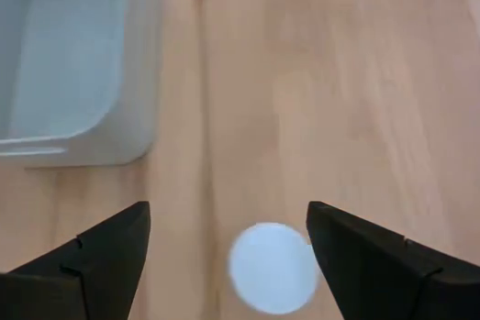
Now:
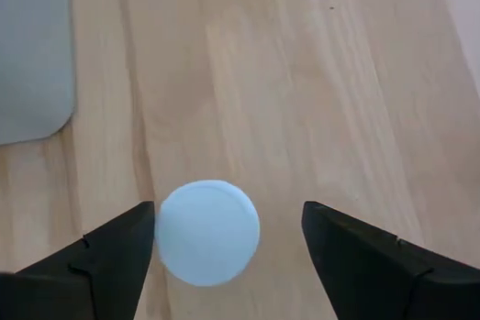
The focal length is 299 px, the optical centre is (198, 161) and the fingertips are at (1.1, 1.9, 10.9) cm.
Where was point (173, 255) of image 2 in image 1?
[246, 286]
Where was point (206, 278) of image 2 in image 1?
[273, 304]
